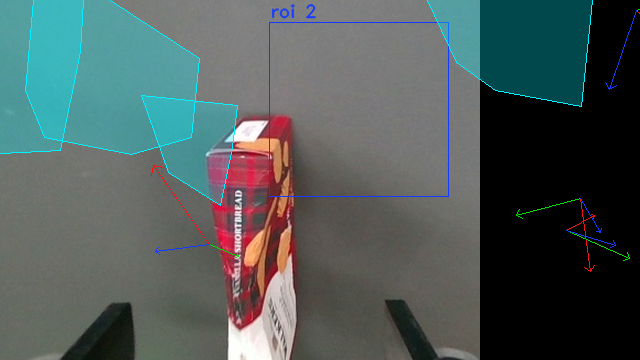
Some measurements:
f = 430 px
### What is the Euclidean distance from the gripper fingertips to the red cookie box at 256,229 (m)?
0.117

